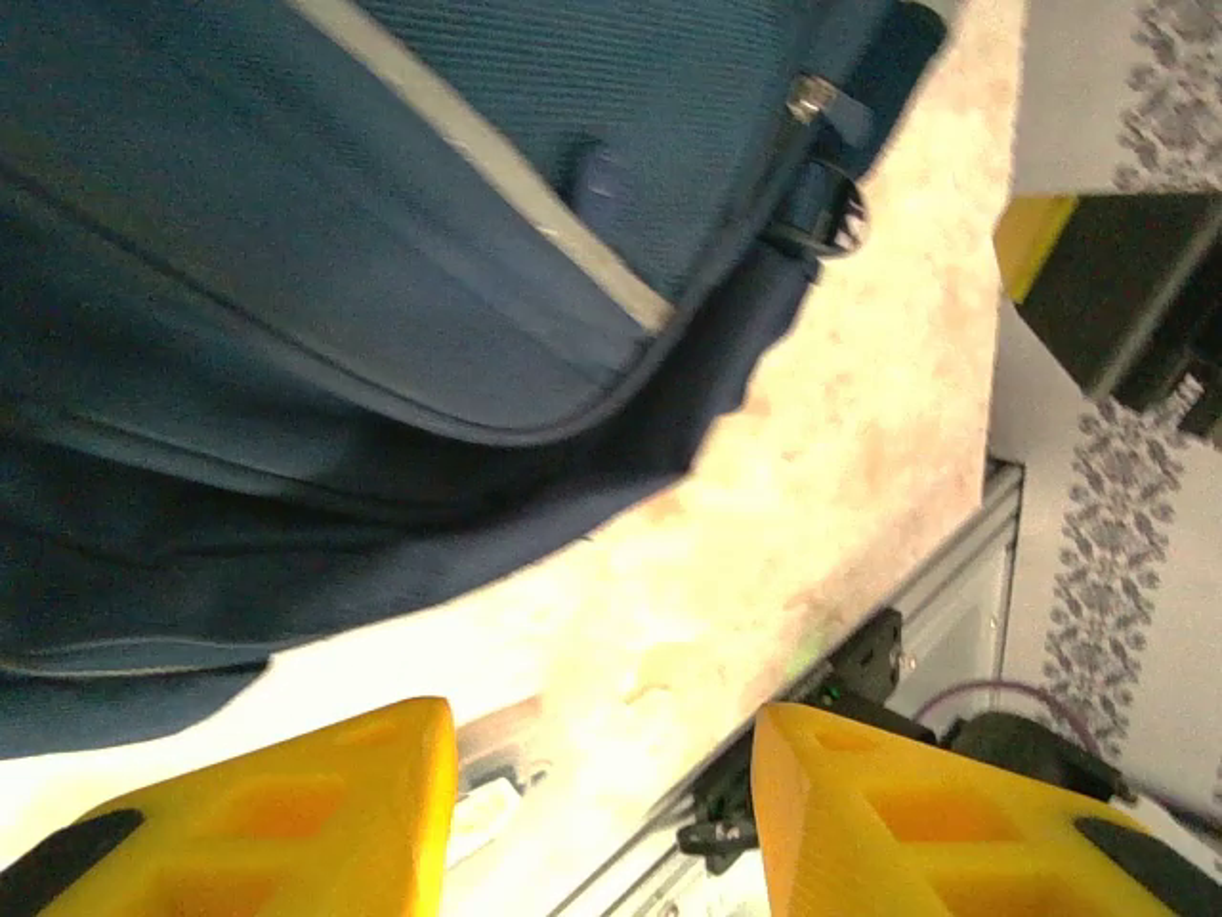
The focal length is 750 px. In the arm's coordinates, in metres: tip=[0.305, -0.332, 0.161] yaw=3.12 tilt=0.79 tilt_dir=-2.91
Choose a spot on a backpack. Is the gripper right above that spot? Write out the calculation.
Backpack: at (388, 287)
Where the gripper would land: (364, 584)
Offset right in the picture ≈ 0.015 m
Offset up in the picture ≈ 0.052 m
Picture right, in the arm's axes = (cos(yaw), sin(yaw)) = (cos(3.12), sin(3.12)) = (-1.000, 0.022)
Picture up, in the arm's axes = (-sin(yaw), cos(yaw)) = (-0.022, -1.000)
Move = offset right * picture right + offset up * picture up = 0.015 * (-1.000, 0.022) + 0.052 * (-0.022, -1.000) = (-0.016, -0.052) m
Goal = tip + move = (0.305, -0.332) + (-0.016, -0.052) = (0.289, -0.384) m
Length of the move = sqrt((-0.016)^2 + (-0.052)^2) = 0.054 m
Lined up (within 0.02 m)? 0.054 >= 0.02, so no
